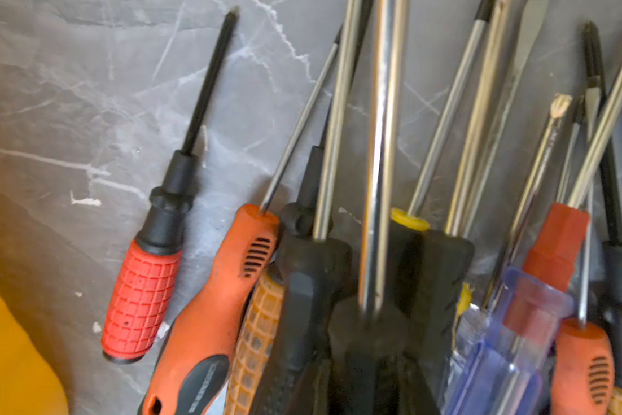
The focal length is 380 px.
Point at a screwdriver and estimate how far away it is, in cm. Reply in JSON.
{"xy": [138, 301], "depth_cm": 13.3}
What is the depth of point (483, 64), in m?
0.123
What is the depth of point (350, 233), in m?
0.138
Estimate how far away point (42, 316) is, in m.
0.160
